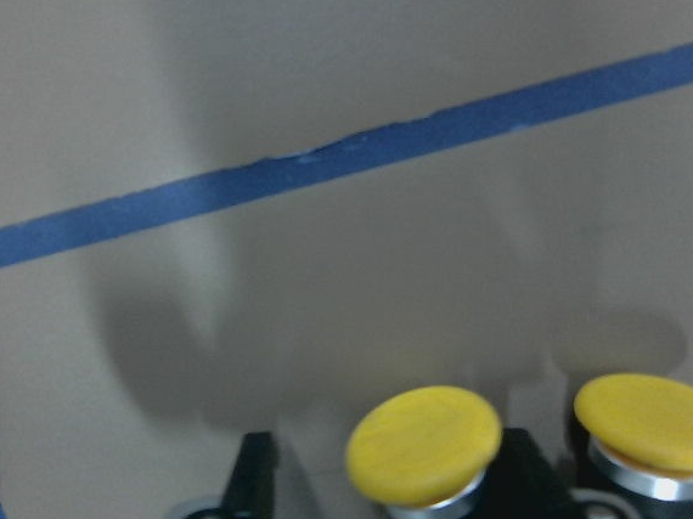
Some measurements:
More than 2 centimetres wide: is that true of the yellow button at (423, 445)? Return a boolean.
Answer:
true
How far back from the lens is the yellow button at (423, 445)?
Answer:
13.7 centimetres
